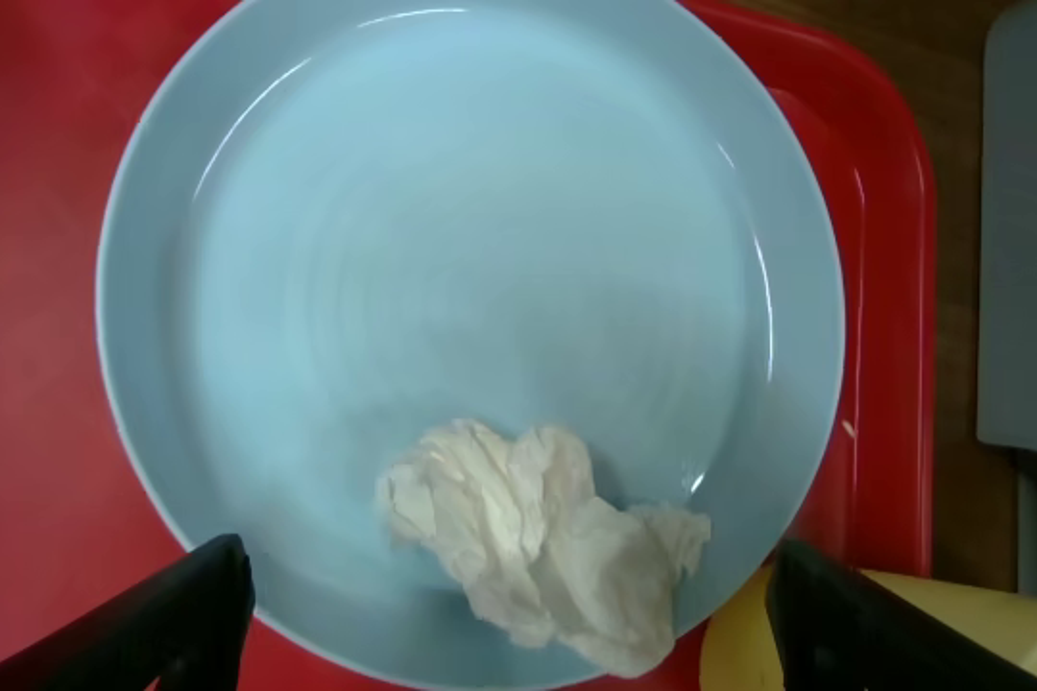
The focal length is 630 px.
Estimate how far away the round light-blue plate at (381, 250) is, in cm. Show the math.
Real size ≈ 18.2 cm
Opposite edges: (100, 345), (844, 345)
Size in pixels = 844 - 100 = 744 px
Depth = focal length · real size / size in pixels = 630 · 18.2 / 744 = 15.4 cm
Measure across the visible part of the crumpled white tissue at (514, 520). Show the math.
Real size ≈ 7.2 cm
Opposite edges: (408, 454), (669, 616)
Size in pixels = √((669 - 408)² + (616 - 454)²) = 307 px
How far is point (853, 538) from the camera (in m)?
0.19
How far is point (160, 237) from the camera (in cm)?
14.0
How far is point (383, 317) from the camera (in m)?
0.16
